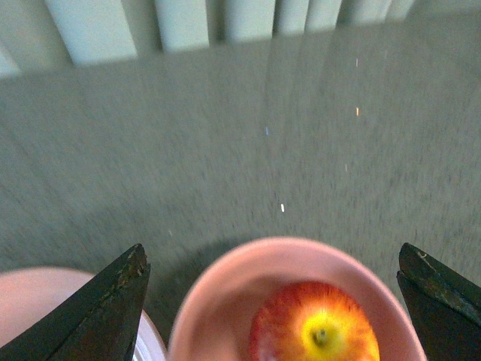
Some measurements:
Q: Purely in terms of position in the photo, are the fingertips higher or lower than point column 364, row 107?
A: Lower.
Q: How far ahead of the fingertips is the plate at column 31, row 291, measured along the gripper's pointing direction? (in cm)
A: Around 5.7 cm.
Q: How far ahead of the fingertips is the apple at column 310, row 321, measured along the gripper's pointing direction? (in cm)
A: Around 2.1 cm.
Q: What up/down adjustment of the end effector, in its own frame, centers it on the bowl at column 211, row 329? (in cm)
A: 10.8 cm down.
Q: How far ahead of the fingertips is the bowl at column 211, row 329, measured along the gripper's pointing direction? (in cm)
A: Around 4.4 cm.
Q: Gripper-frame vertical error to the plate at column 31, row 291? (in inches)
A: 3.5 in down.
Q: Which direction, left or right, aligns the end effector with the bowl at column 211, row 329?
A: Left.
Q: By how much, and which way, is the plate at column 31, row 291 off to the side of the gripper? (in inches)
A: 5.7 in to the left.
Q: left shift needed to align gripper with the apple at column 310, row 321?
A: No.
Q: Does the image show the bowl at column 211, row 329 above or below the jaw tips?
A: Below.
